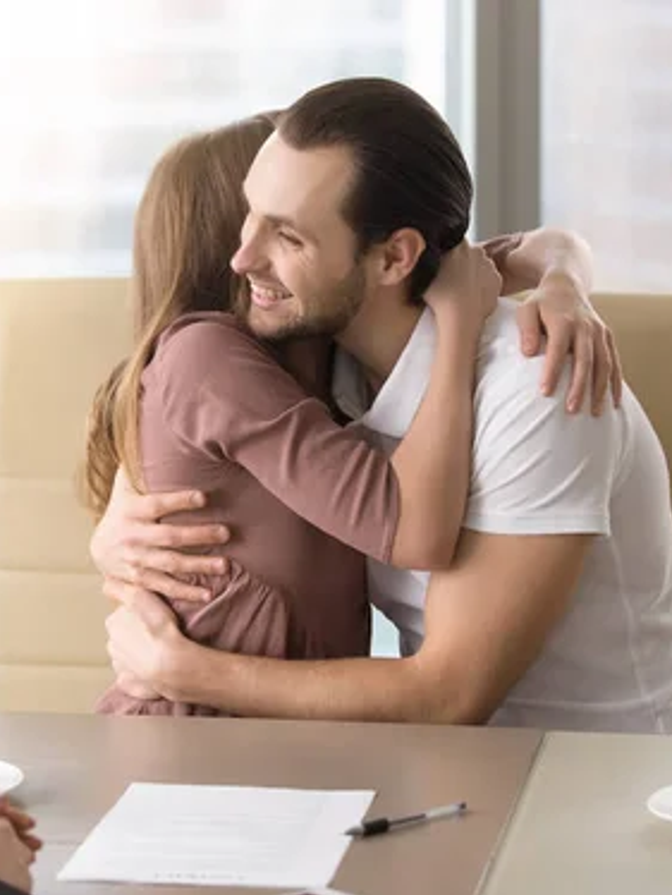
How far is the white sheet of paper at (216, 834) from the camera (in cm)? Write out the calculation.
Edge pixels: (58, 877), (374, 793)
Real size across the view ≈ 26.7 cm
Apparent size = √((374 − 58)² + (877 − 793)²) = 327 px
Focal length ≈ 4010 px
Distance = focal length × real size ÷ apparent size = 4010 × 26.7 ÷ 327 = 327.4 cm
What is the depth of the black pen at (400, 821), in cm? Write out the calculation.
Edge pixels: (345, 833), (467, 807)
Real size across the view ≈ 10.2 cm
Apparent size = √((467 − 345)² + (833 − 807)²) = 125 px
Distance = focal length × real size ÷ apparent size = 4010 × 10.2 ÷ 125 = 327.2 cm
